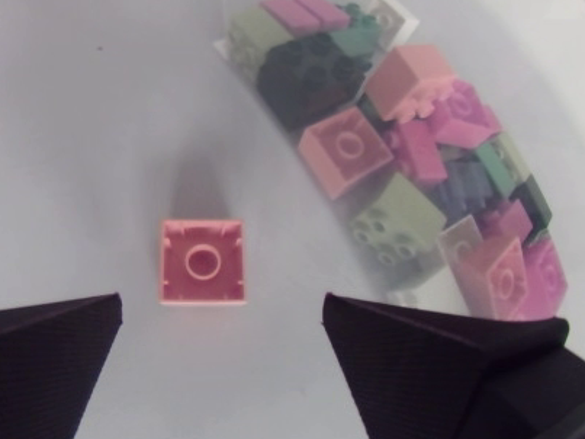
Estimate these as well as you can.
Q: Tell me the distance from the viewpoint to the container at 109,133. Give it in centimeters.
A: ~14.4 cm.
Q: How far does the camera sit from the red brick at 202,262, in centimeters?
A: ~11.9 cm.
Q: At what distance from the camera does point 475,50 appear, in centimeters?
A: ~26.6 cm.
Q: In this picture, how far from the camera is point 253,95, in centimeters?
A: ~17.2 cm.
